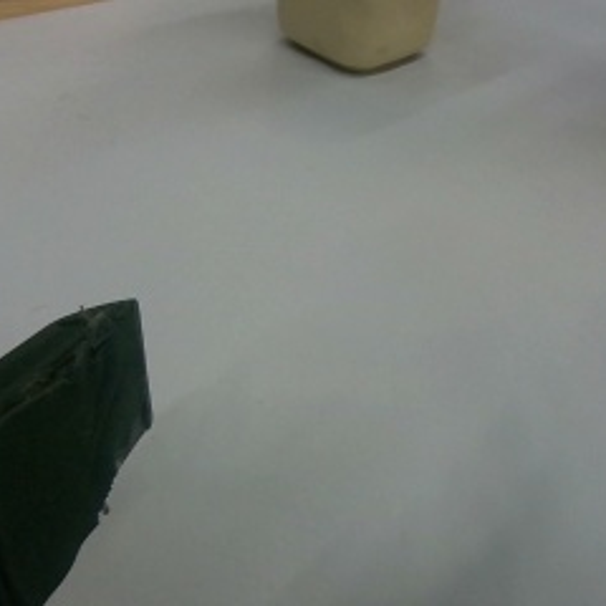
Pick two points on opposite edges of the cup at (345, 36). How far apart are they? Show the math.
Actual span ~ 9.2 cm
Edge pixels: (284, 36), (430, 36)
Span in pixels = 430 - 284 = 146 px
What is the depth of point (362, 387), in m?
0.172
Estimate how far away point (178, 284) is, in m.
0.193
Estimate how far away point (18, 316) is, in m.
0.175
